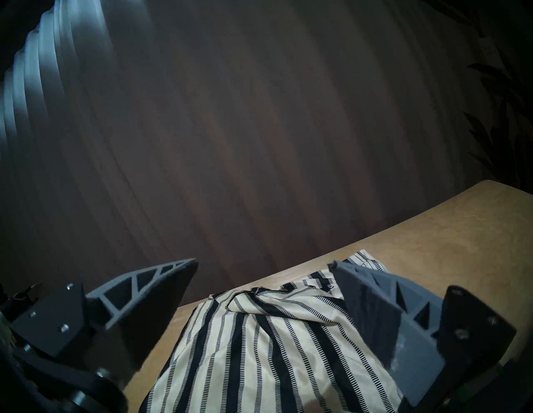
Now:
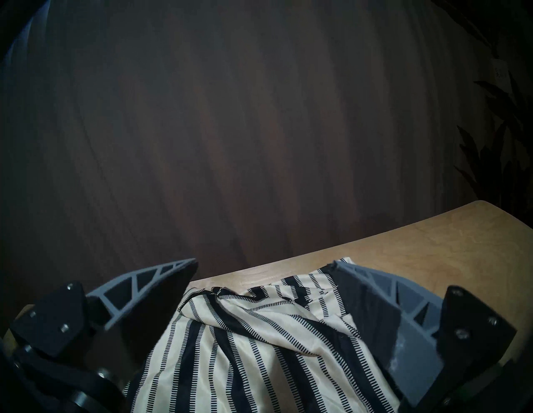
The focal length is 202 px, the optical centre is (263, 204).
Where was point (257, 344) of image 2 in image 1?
[290, 321]
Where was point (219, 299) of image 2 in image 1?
[257, 295]
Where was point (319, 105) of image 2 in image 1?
[327, 121]
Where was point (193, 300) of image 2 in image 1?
[237, 297]
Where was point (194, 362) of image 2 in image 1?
[241, 341]
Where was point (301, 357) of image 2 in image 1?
[325, 327]
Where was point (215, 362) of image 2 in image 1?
[258, 339]
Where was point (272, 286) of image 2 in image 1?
[300, 281]
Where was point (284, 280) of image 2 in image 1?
[310, 275]
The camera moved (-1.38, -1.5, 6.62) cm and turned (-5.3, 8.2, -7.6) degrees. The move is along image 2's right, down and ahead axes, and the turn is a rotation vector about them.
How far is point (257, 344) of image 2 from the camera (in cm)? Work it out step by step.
In image 1: (290, 321)
Lens distortion: too large to triangulate
Estimated depth ≈ 18.5 cm
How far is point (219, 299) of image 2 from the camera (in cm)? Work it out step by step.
In image 1: (257, 295)
Lens distortion: small
Corrected for the turn = (257, 295) rotated by (5.3, -8.2, 7.6) degrees = (218, 271)
Shift in y = 271 - 299 = -28 px
Pixels from centre = 271 - 204 = 67 px
Depth = (focal length × move down - pixels from centre × move ahead) / shift = (202 × (-1.5) - 67 × 6.62) / (-28) = (-303 - 443.54) / (-28) = -746.54 / (-28) = 26.7 cm
